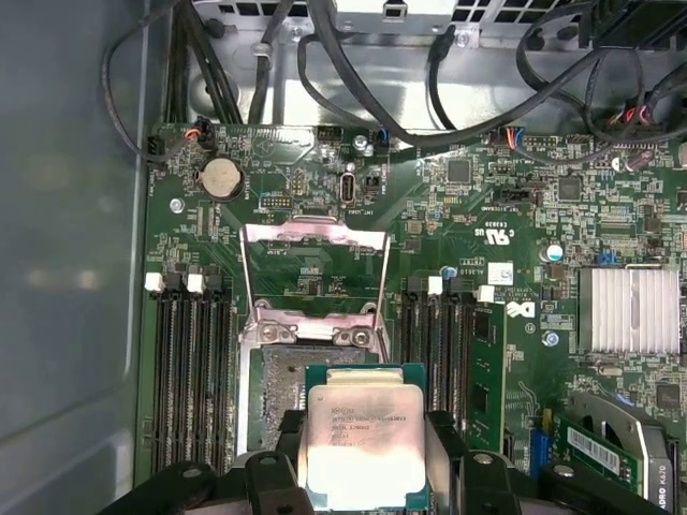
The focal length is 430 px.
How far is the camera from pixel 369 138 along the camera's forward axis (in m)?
0.222

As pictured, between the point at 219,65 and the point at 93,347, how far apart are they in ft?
0.520

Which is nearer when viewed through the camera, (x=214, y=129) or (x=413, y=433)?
(x=413, y=433)

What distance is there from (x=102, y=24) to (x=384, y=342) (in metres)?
0.192

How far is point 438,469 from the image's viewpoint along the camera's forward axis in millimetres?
129

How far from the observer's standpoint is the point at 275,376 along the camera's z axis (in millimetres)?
213

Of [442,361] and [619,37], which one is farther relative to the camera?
[442,361]

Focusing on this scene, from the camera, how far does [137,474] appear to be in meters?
0.214

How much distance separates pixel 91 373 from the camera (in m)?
0.182

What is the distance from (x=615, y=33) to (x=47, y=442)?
0.269 m

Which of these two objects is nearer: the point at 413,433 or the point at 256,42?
the point at 413,433

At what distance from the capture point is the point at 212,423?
214 mm

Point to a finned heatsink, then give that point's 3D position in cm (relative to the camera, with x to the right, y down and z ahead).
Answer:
[629, 310], at (14.0, 2.3, 20.5)

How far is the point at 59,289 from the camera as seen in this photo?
159 millimetres

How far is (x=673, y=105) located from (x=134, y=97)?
0.928 ft

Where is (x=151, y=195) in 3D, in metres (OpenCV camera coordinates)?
(-0.099, -0.035, 0.221)

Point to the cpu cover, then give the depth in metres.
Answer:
(315, 231), 0.218 metres

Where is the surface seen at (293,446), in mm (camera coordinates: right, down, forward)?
(-14, 54, 124)

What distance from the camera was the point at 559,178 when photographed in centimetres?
22.0
